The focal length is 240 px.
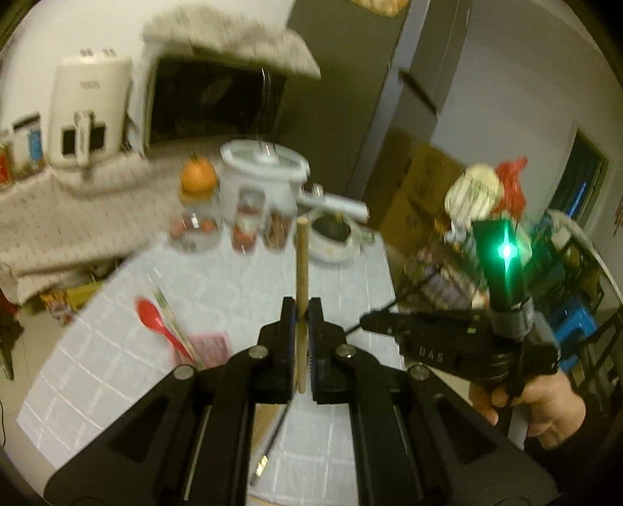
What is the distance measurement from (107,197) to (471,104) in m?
2.064

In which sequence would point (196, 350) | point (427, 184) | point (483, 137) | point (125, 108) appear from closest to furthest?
1. point (196, 350)
2. point (125, 108)
3. point (427, 184)
4. point (483, 137)

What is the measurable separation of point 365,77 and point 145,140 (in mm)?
718

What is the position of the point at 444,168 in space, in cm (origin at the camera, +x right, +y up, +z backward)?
(66.7, 36.0, -93.2)

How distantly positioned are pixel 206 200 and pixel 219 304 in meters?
0.217

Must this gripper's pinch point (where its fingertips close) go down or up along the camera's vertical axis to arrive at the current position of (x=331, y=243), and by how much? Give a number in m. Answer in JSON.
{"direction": "up", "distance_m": 0.040}

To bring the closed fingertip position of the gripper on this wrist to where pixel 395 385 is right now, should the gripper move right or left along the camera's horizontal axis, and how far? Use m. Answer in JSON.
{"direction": "right", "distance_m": 0.030}

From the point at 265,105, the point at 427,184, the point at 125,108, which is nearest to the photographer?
the point at 125,108

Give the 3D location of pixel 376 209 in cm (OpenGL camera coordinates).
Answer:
(36.8, 17.4, -112.3)

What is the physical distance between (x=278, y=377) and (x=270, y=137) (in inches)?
32.74

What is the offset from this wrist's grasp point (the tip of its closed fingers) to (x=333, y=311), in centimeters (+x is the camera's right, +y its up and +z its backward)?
(6.8, -10.3, -35.3)

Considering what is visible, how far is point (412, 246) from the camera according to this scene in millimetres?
1221

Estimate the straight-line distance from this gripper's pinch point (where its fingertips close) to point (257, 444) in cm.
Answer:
26.9

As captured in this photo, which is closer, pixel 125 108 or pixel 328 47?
pixel 125 108

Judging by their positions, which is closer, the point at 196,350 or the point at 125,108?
the point at 196,350

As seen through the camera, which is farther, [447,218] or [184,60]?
[447,218]

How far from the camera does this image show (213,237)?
0.530 metres

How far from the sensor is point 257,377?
7.0cm

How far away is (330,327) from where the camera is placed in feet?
0.312

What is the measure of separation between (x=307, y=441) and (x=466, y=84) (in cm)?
205.8

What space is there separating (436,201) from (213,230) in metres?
0.991

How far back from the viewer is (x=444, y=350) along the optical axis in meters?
0.116

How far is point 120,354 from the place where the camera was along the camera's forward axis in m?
0.270

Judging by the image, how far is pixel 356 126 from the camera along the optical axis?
75.8 centimetres

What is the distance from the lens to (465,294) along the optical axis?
51.1 cm

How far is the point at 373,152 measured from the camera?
2.486 ft

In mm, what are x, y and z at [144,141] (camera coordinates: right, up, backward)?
(-390, 259, -461)
